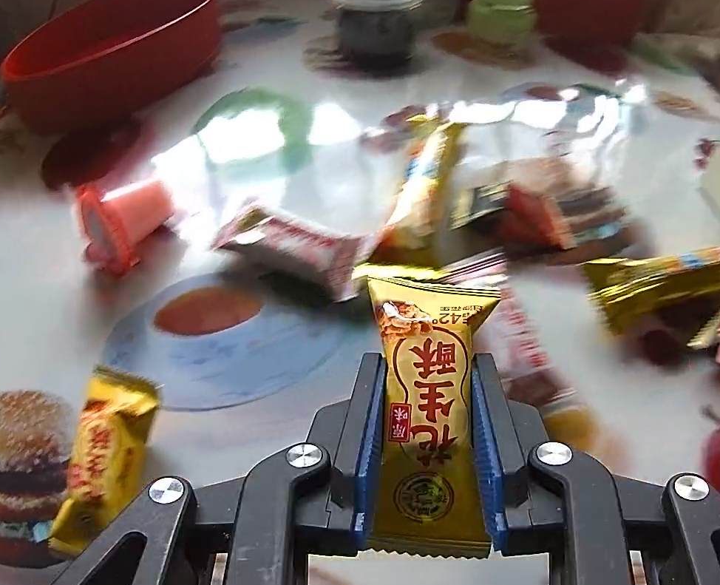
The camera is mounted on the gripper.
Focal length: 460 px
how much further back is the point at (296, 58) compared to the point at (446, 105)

4.4 centimeters

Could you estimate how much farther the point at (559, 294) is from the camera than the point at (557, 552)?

13.3 centimeters

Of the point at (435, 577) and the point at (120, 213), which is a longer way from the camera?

The point at (120, 213)

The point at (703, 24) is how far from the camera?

52.0 centimeters

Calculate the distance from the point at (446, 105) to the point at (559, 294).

16.5 centimeters

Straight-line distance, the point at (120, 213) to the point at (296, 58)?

22.2 centimeters

